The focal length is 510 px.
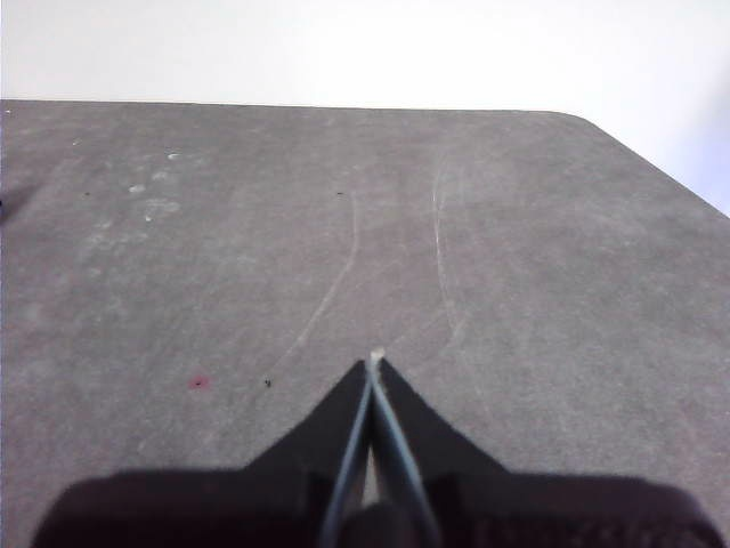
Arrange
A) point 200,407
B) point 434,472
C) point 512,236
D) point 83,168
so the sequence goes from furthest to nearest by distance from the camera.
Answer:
point 83,168 > point 512,236 > point 200,407 > point 434,472

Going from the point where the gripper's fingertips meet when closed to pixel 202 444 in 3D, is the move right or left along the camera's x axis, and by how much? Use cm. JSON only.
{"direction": "left", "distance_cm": 8.4}

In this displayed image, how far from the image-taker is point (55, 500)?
0.732ft

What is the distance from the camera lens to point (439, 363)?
0.31 metres

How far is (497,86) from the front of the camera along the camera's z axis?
2.398 ft

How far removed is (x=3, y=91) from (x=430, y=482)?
0.81 m

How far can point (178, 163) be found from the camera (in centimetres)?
53.1

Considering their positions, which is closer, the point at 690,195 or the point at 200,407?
the point at 200,407

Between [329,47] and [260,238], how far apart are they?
14.74 inches

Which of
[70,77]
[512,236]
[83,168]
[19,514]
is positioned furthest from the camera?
[70,77]

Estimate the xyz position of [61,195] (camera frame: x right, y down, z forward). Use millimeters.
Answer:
(-276, -68, 456)

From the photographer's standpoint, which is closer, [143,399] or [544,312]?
[143,399]

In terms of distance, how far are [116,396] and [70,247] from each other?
0.554ft

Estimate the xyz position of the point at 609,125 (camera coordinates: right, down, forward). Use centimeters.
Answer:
(35.5, -22.2, 78.0)

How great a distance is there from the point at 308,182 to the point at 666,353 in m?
0.34

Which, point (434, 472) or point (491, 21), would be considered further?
point (491, 21)

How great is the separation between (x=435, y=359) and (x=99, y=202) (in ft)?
1.08

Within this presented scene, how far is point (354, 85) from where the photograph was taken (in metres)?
0.71

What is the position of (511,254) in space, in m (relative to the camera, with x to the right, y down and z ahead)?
(0.113, -0.015, 0.422)

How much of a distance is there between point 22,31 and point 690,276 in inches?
30.55

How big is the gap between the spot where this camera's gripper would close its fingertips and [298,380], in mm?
167

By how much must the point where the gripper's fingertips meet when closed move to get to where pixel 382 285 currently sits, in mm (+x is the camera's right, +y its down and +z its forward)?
(6, -16, 239)

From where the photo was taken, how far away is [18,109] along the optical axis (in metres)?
0.64

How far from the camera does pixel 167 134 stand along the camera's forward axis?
60.1 cm

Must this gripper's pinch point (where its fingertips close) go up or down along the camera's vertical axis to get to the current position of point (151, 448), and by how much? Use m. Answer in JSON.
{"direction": "down", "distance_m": 0.059}

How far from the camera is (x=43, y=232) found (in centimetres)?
40.4

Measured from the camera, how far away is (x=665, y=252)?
0.44 m
